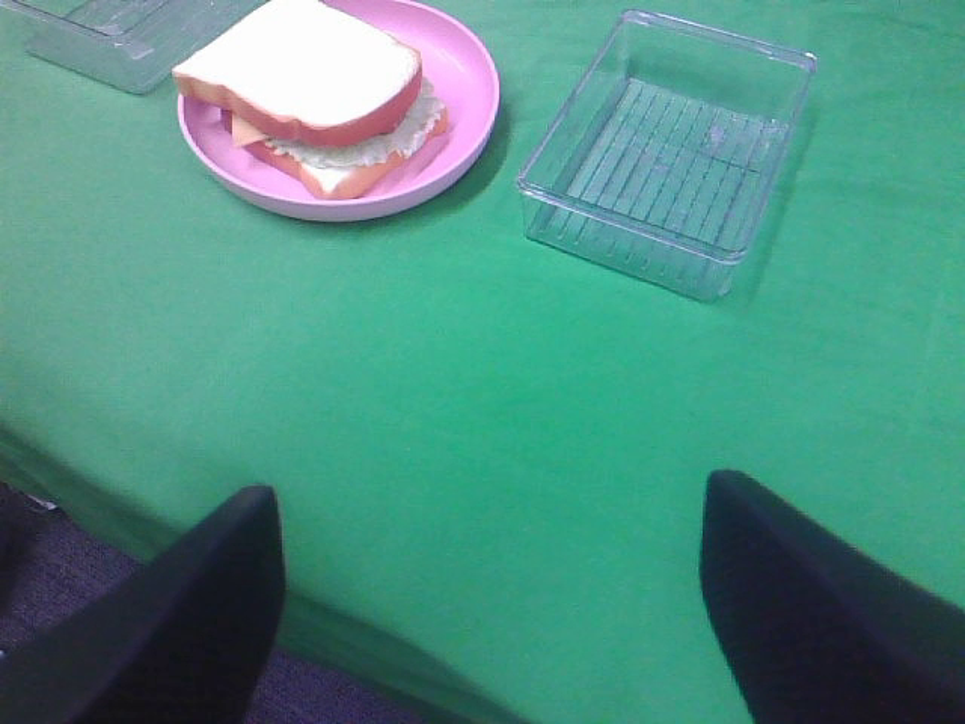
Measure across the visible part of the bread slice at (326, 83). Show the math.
True span ≈ 13.0 cm
Edge pixels: (224, 34), (400, 119)
Apparent span = √((400 - 224)² + (119 - 34)²) = 195 px
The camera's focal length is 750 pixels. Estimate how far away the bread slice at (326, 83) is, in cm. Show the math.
Distance from the camera = focal length × true span / apparent span = 750 × 13.0 / 195 = 50.0 cm
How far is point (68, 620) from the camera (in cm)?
7.8
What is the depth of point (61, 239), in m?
0.46
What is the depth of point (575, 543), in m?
0.36
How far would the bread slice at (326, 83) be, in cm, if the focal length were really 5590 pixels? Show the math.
Distance from the camera = focal length × true span / apparent span = 5590 × 13.0 / 195 = 372.7 cm
